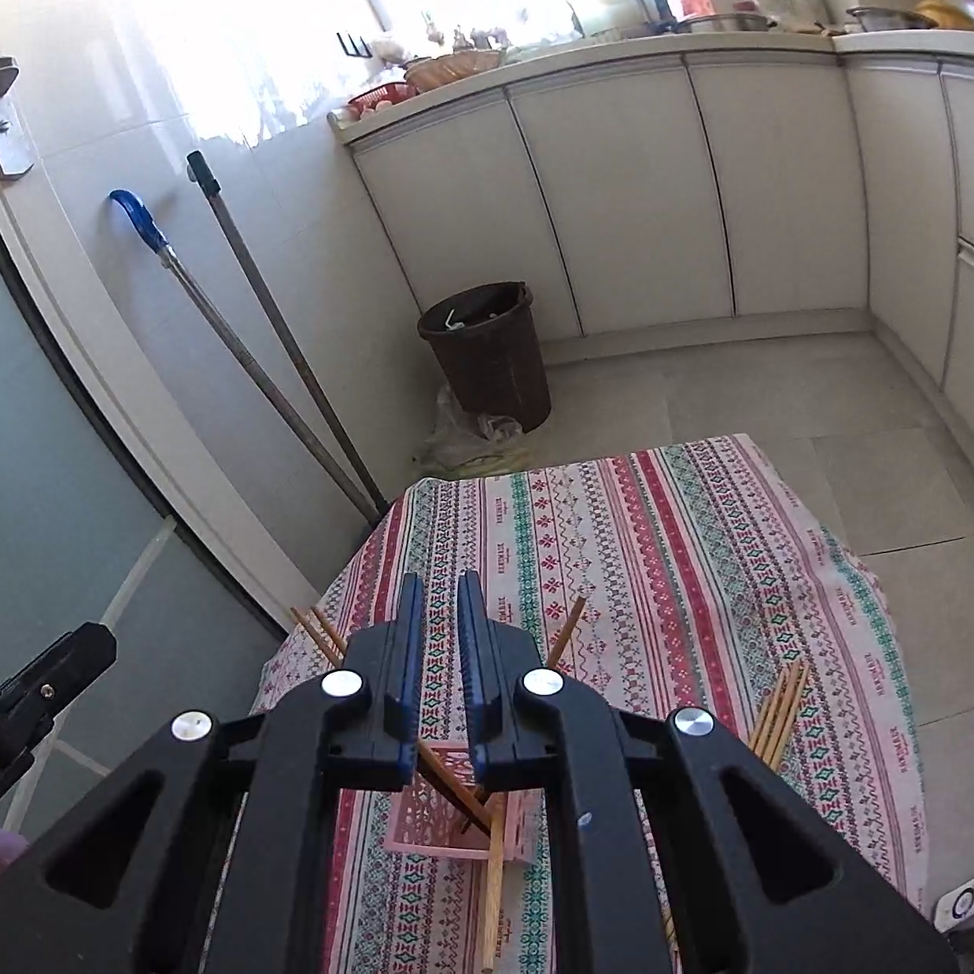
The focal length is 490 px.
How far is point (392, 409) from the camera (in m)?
1.060
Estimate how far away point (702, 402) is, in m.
0.946
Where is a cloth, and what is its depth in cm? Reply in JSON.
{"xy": [706, 574], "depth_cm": 37.3}
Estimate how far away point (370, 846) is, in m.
0.299
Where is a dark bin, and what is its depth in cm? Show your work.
Position in the image: (492, 361)
Edges: (442, 369), (540, 352)
Apparent size = √((540 − 442)² + (369 − 352)²) = 99 px
Actual size ≈ 21.2 cm
Distance from the camera = focal length × actual size / apparent size = 490 × 21.2 / 99 = 104.9 cm
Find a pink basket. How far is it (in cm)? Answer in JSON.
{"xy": [422, 819], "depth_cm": 25.5}
